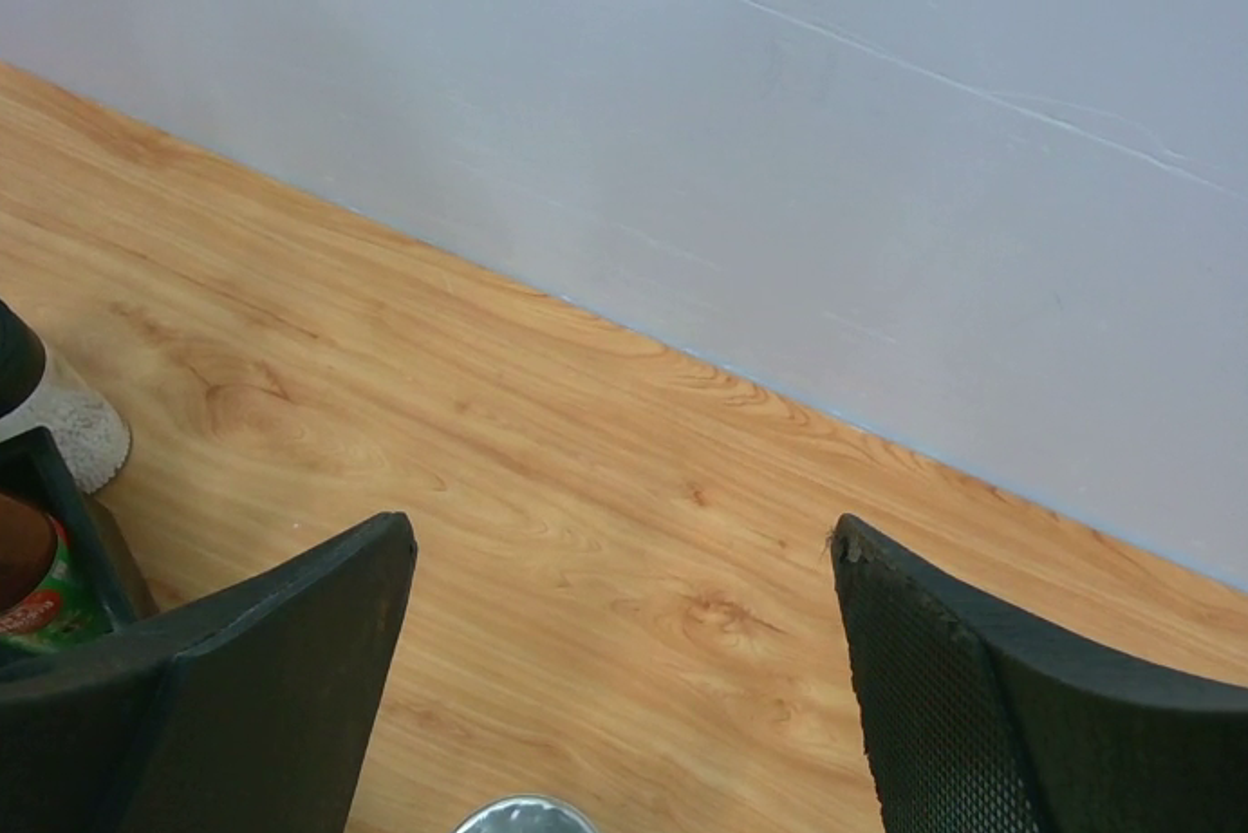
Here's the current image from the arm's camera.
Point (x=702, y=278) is 7.3 centimeters above the tabletop.
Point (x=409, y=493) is 0.0 centimeters above the tabletop.
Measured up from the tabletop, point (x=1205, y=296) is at 18.7 centimeters.
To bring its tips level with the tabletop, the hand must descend 27.8 centimeters.
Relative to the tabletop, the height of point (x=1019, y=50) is 25.4 centimeters.
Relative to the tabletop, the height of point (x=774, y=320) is 6.4 centimeters.
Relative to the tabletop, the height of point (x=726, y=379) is 0.0 centimeters.
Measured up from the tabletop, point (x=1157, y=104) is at 25.3 centimeters.
